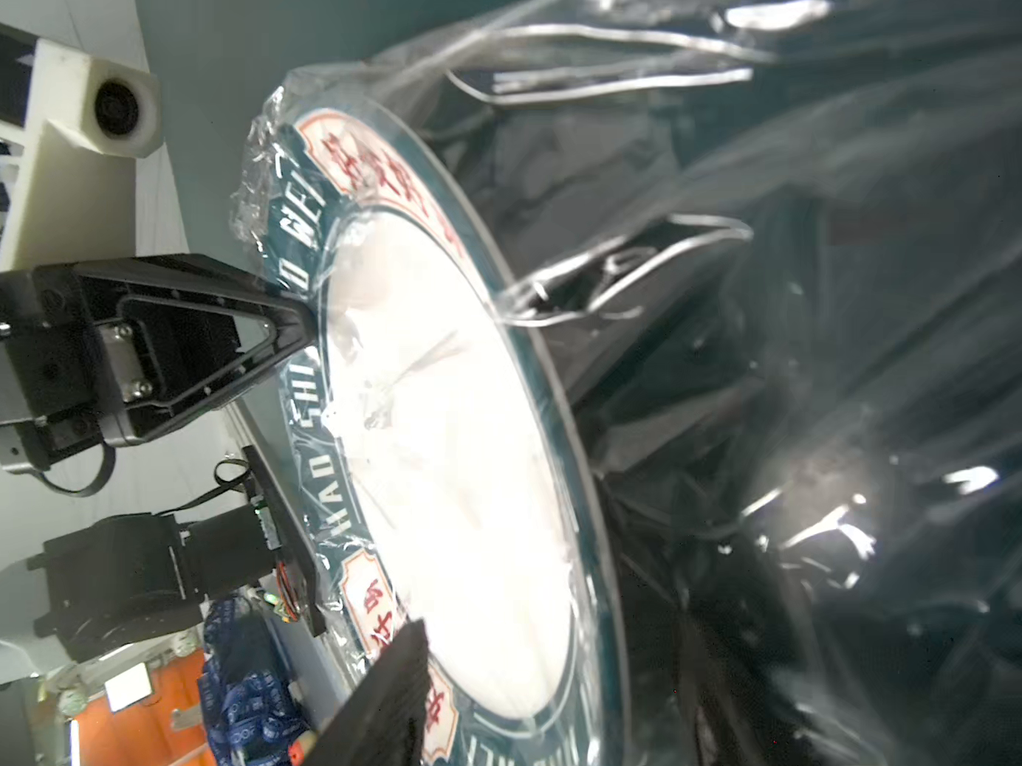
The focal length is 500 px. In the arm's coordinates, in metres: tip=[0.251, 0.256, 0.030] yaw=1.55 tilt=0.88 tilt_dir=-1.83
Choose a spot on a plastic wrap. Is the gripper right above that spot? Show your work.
Plastic wrap: pixel (989, 309)
Spot straight below the gripper: (584, 644)
Error right in the picture: about 0.047 m
Error up in the picture: about 0.067 m
Picture right, in the arm's axes = (cos(yaw), sin(yaw)) = (cos(1.55), sin(1.55)) = (0.021, 1.000)
Picture up, in the arm's axes = (-sin(yaw), cos(yaw)) = (-1.000, 0.021)
Move = error right * picture right + error up * picture up = 0.047 * (0.021, 1.000) + 0.067 * (-1.000, 0.021) = (-0.066, 0.048) m
Goal = tip + move = (0.251, 0.256) + (-0.066, 0.048) = (0.185, 0.304) m
Distance to move = sqrt((-0.066)^2 + 0.048^2) = 0.082 m
Lined up (within 0.02 m)? 0.082 >= 0.02, so no
